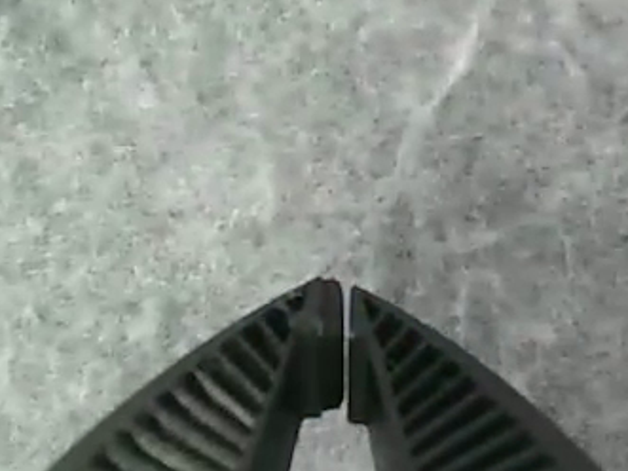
Query: Farther one, the surface at (55, 42) or the surface at (543, 424)?
Result: surface at (55, 42)
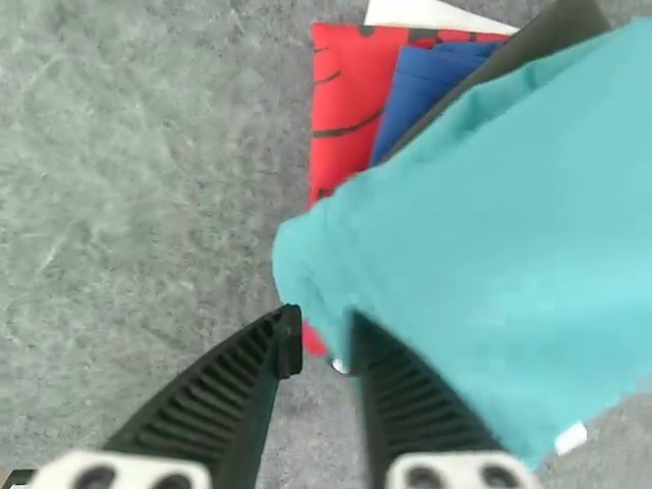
Query: Farther one, the surface at (72, 192) or the surface at (498, 458)?
Result: surface at (72, 192)
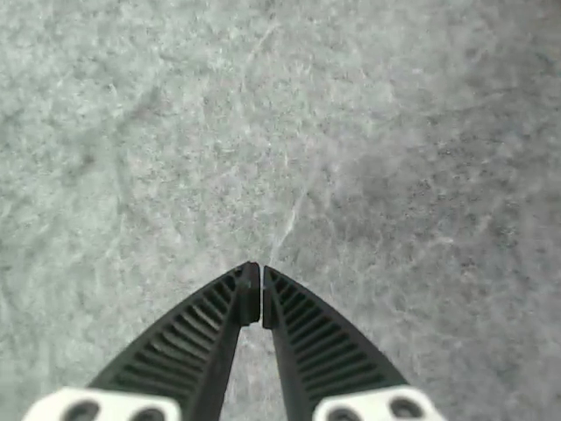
Query: Farther one, the surface at (522, 132) or the surface at (39, 40)?
Result: surface at (39, 40)
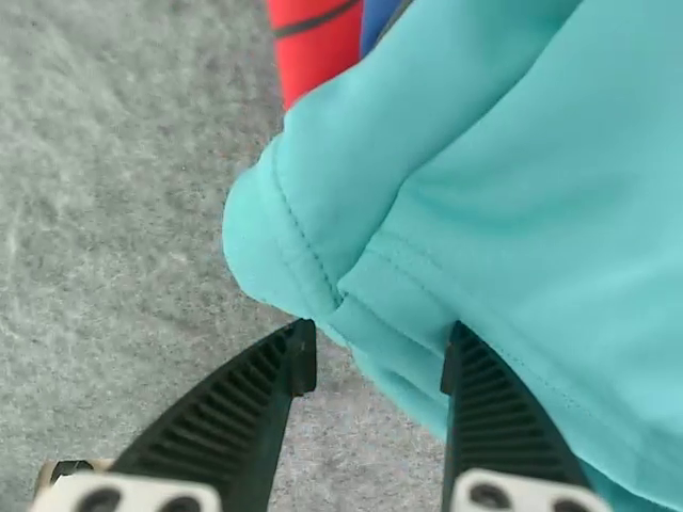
Query: Farther one, the surface at (324, 76) or the surface at (272, 310)?
Result: surface at (272, 310)
